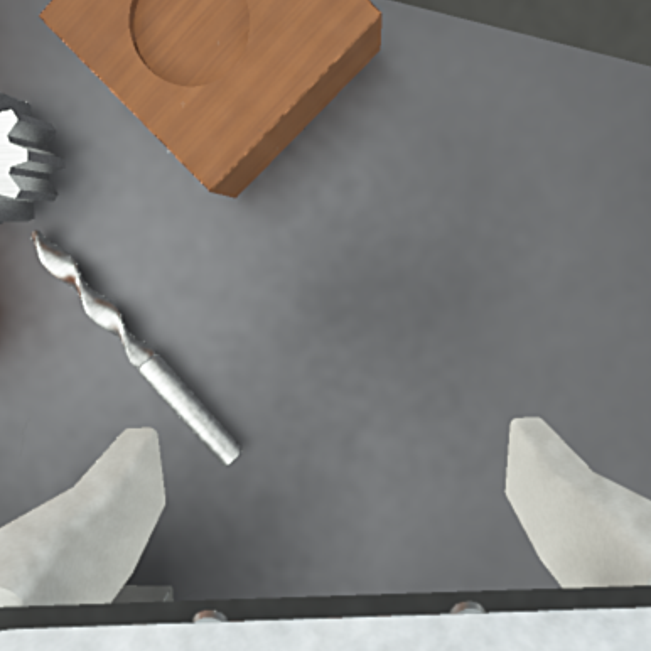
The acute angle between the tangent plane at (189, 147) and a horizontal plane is 0 degrees.
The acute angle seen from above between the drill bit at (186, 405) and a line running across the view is 49 degrees.
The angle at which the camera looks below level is 79 degrees.
